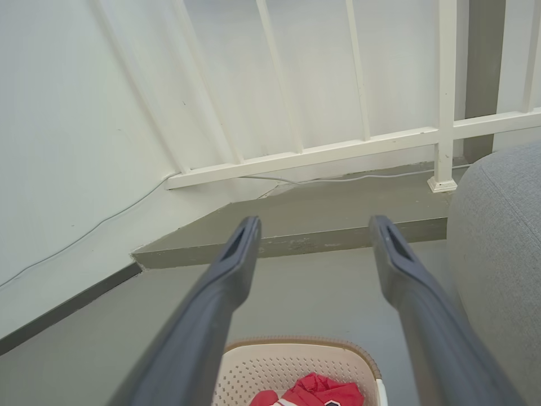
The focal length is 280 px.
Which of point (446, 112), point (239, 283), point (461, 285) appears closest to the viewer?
point (239, 283)

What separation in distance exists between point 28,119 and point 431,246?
103.9 cm

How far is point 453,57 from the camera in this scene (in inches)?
21.98

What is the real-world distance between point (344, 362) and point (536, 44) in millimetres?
753

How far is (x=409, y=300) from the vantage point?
0.226 feet

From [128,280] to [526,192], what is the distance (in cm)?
104.2

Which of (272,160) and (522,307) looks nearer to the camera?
(522,307)

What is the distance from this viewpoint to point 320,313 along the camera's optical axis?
1.974 ft

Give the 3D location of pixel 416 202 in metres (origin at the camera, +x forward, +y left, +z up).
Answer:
(0.703, -0.397, 0.002)

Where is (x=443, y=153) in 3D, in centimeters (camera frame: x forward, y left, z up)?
(66.7, -45.4, 13.0)

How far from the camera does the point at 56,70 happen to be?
27.97 inches

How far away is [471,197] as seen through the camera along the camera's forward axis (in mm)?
355

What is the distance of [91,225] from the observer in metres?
0.858

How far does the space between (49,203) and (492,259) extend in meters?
0.986

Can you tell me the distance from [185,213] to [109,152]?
0.969ft

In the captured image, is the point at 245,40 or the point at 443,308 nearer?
the point at 443,308

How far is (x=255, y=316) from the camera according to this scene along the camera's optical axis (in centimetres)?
65.8

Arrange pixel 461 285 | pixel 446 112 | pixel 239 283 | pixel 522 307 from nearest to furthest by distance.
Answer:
pixel 239 283 → pixel 522 307 → pixel 461 285 → pixel 446 112

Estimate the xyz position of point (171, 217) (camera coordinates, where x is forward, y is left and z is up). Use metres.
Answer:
(0.969, 0.330, -0.051)

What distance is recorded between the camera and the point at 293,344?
1.411 feet

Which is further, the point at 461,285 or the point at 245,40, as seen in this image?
the point at 245,40

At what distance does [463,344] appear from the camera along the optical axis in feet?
0.177

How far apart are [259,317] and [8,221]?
0.689 m
